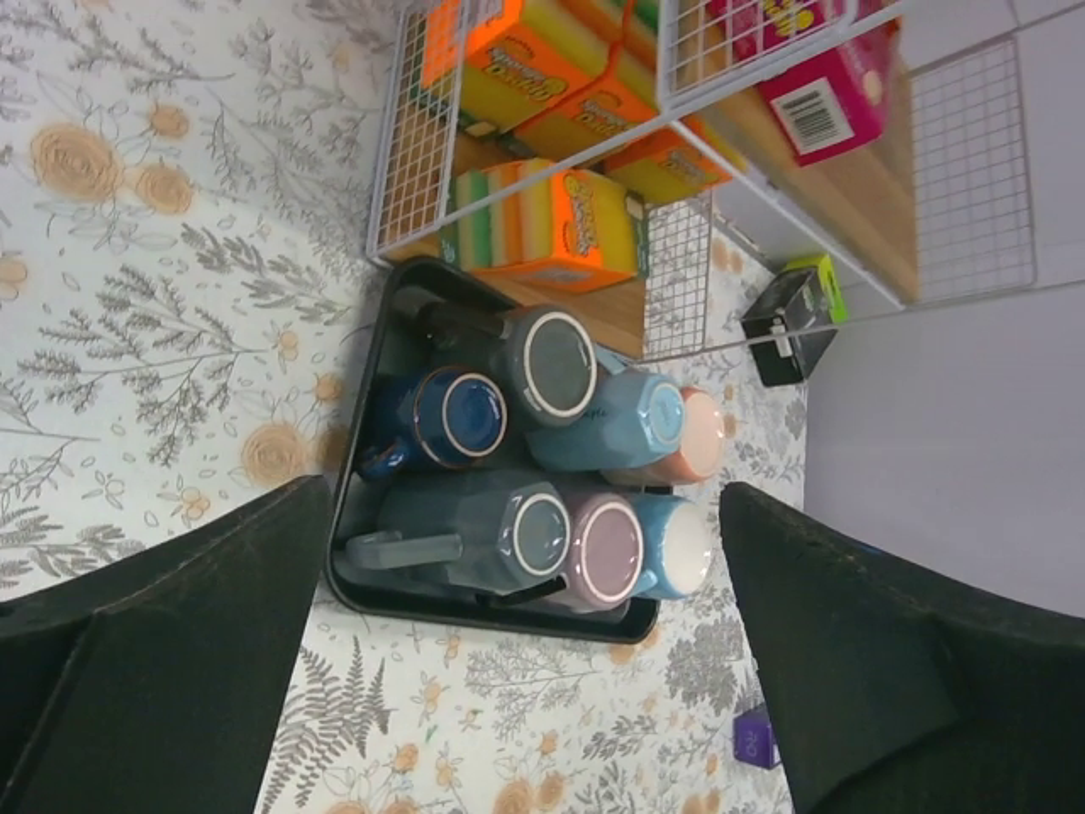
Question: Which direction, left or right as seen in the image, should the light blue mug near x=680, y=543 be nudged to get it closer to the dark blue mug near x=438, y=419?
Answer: Left

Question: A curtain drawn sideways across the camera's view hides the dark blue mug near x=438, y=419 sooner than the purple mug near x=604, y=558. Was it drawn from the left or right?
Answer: Left

